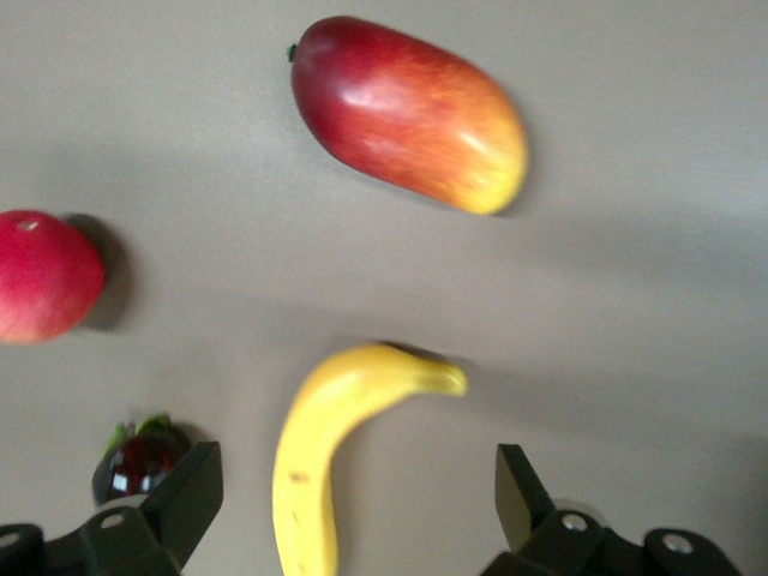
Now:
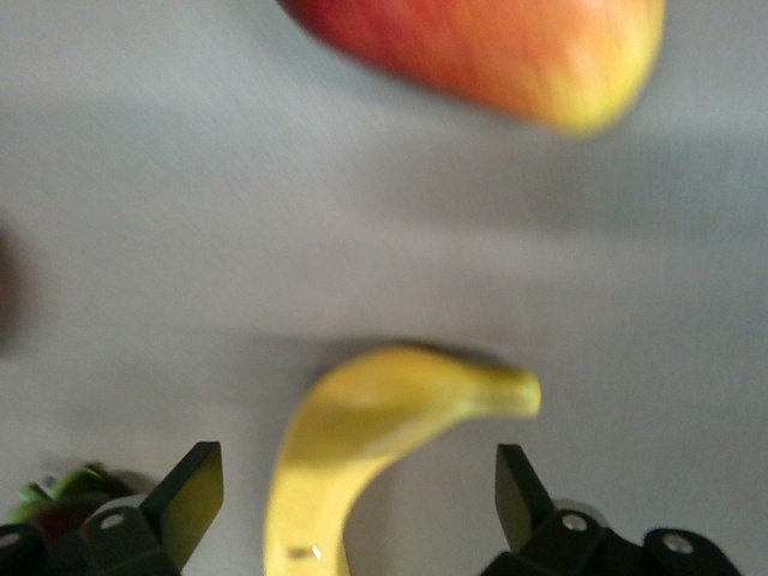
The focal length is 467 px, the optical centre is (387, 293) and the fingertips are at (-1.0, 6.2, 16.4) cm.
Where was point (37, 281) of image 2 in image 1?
[143, 281]
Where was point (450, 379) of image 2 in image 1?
[403, 368]
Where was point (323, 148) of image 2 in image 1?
[336, 212]
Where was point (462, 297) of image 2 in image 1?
[420, 314]
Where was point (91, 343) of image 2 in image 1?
[173, 328]
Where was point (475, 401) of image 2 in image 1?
[420, 383]
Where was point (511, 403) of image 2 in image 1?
[445, 387]
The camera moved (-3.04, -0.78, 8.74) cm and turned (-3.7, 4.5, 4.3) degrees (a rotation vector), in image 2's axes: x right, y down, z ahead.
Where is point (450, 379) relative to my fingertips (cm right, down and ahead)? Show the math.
In image 1: (403, 368)
Lens distortion: small
Without the rotation = (403, 368) rotated by (3.7, -4.5, -4.3) degrees = (371, 337)
Disparity in x = 371 - 450 = -79 px
Pixels from centre = 371 - 387 = -16 px
Depth = (focal length * move right - pixels from centre * move ahead) / disparity = (467 * (-3.04) - (-16) * 8.74) / (-79) = (-1419.68 - (-139.84)) / (-79) = -1279.84 / (-79) = 16.2 cm
Right of the camera = (x - centre x) * depth / focal length = (450 - 387) * 16.2 / 467 = 2.2 cm
Down from the camera = (y - centre y) * depth / focal length = (379 - 293) * 16.2 / 467 = 3.0 cm
Offset = (right, down, depth) - fingertips = (2.2, 3.0, 16.2) - (-1.0, 6.2, 16.4) = (3.2, -3.2, -0.2) cm
Between the fingers? no
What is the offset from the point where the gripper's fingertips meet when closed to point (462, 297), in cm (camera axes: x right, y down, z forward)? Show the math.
In image 1: (420, 314)
Lens distortion: small
Without the rotation = (420, 314) rotated by (3.7, -4.5, -4.3) degrees = (384, 283)
Disparity in x = 384 - 462 = -78 px
Pixels from centre = 384 - 387 = -3 px
Depth = (focal length * move right - pixels from centre * move ahead) / disparity = (467 * (-3.04) - (-3) * 8.74) / (-78) = (-1419.68 - (-26.22)) / (-78) = -1393.46 / (-78) = 17.9 cm
Right of the camera = (x - centre x) * depth / focal length = (462 - 387) * 17.9 / 467 = 2.9 cm
Down from the camera = (y - centre y) * depth / focal length = (297 - 293) * 17.9 / 467 = 0.2 cm
Offset = (right, down, depth) - fingertips = (2.9, 0.2, 17.9) - (-1.0, 6.2, 16.4) = (3.9, -6.0, 1.5) cm
Between the fingers? no
